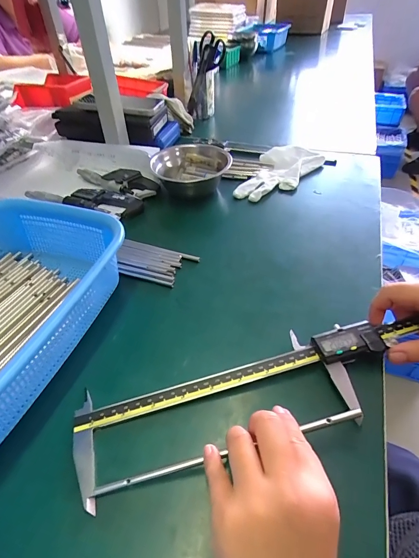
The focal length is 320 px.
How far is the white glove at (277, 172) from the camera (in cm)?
54.0
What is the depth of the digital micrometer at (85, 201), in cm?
50.0
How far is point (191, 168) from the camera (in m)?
0.51
